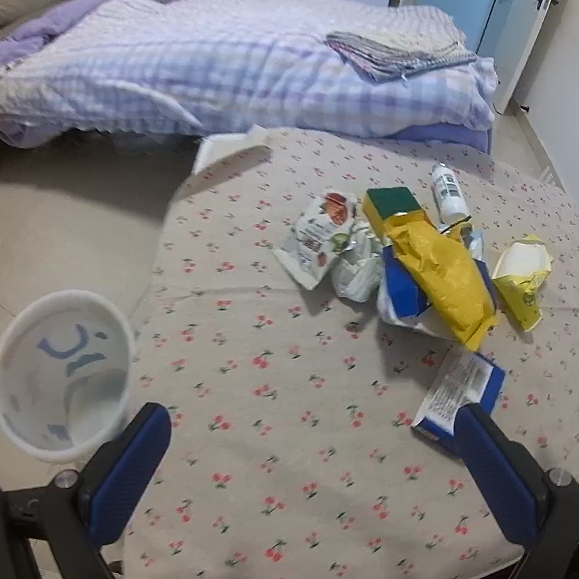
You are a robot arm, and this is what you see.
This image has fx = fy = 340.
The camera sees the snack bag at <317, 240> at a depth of 0.315 m.
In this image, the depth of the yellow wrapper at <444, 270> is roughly 0.244 m.
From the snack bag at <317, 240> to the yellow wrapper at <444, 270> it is 0.125 m.
